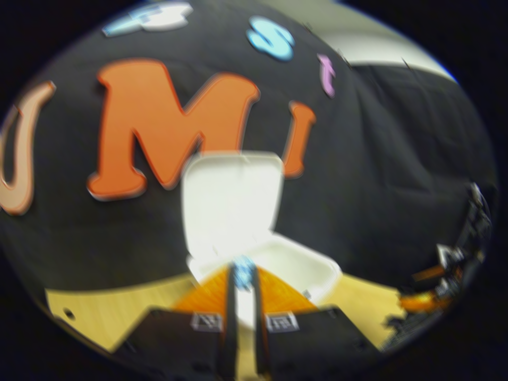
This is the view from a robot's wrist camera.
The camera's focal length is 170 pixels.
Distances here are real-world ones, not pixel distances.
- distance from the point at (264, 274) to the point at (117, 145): 32.0 cm
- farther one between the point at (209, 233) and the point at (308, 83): the point at (308, 83)
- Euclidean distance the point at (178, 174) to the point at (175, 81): 22.7 cm
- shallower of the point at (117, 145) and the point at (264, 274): the point at (264, 274)
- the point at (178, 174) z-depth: 33.2 cm
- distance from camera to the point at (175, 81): 23.9 cm
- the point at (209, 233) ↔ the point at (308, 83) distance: 67.4 cm
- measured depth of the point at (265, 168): 30.4 cm
